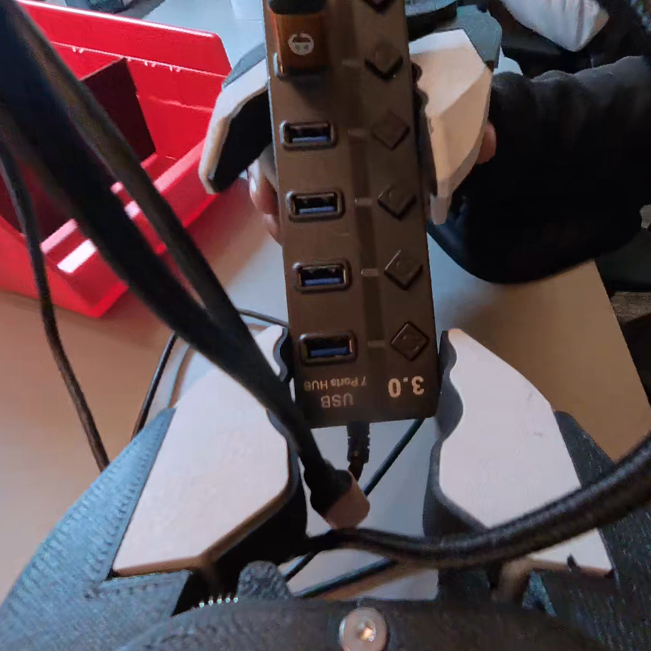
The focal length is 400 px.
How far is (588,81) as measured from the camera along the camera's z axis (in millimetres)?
281

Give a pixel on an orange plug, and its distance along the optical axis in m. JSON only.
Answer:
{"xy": [298, 34], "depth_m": 0.125}

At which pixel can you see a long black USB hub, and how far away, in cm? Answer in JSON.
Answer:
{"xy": [354, 193], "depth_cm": 12.7}

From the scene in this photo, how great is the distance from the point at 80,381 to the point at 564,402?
299mm

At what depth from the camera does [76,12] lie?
0.358 meters

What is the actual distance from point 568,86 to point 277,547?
336 millimetres

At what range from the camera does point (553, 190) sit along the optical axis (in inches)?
11.89

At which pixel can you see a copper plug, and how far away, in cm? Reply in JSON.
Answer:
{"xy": [344, 503], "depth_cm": 10.2}

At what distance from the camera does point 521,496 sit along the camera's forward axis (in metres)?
0.066

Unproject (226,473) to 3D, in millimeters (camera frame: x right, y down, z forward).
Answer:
(-18, 29, 76)

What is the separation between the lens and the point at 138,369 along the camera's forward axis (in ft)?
0.868

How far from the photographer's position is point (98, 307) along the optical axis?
28.0 centimetres

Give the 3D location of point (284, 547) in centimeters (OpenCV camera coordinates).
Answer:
(-0.7, 4.2, 7.2)

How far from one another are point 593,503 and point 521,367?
223 millimetres

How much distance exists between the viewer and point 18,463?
0.230 metres

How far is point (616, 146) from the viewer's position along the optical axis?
0.283m

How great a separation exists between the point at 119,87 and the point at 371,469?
0.361m
